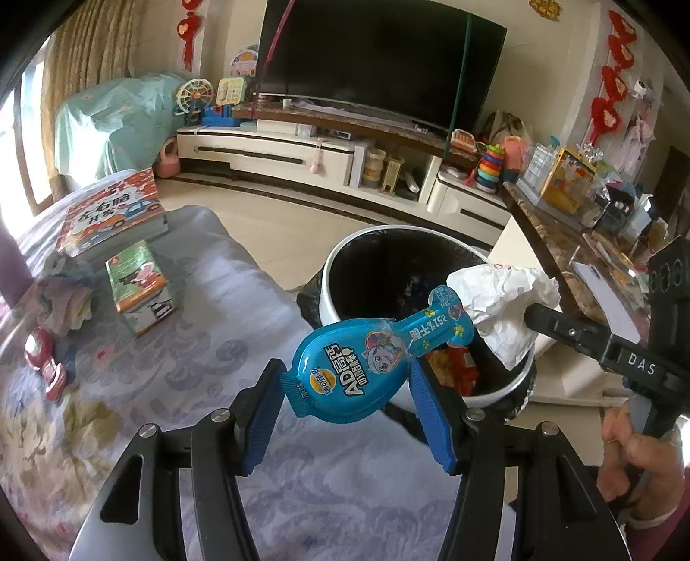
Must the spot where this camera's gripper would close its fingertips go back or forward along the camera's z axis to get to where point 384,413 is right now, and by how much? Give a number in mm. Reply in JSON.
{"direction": "forward", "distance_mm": 42}

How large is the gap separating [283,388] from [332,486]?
0.086 meters

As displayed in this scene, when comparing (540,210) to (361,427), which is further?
(540,210)

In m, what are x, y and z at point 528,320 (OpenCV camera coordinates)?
(0.123, 0.017, 0.158)

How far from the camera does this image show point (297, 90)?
3.394 feet

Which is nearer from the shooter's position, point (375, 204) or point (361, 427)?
point (361, 427)

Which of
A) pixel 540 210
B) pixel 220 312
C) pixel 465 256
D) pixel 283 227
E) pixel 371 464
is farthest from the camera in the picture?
pixel 283 227

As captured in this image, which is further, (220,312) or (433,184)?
(433,184)

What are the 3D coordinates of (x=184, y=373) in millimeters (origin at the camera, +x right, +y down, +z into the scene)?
(-120, 56, 167)

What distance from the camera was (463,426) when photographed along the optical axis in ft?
0.235

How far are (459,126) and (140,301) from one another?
4.620 ft

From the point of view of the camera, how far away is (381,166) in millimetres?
1197

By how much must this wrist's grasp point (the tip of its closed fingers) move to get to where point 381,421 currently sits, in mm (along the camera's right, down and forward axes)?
(22, 49, 38)

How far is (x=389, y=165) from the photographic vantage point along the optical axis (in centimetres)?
119.4

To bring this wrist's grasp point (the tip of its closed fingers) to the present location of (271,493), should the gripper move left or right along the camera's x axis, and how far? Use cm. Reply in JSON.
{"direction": "left", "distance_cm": 4.6}

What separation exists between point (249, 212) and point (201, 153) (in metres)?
0.599

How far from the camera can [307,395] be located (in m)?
0.102

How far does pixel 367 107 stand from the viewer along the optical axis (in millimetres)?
1066

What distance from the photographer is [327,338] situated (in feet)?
0.360

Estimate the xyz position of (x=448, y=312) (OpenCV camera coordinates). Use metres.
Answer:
(0.051, 0.008, 0.133)

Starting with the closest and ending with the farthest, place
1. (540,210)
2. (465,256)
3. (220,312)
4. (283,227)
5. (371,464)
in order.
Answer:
(371,464)
(220,312)
(465,256)
(540,210)
(283,227)

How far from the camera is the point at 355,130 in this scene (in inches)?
41.36

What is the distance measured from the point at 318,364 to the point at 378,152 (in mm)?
1285

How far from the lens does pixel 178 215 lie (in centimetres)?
27.7

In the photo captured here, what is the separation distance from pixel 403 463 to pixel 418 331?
9.7 cm

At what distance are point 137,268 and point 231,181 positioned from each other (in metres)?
1.448

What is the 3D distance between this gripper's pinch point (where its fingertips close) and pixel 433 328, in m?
0.046
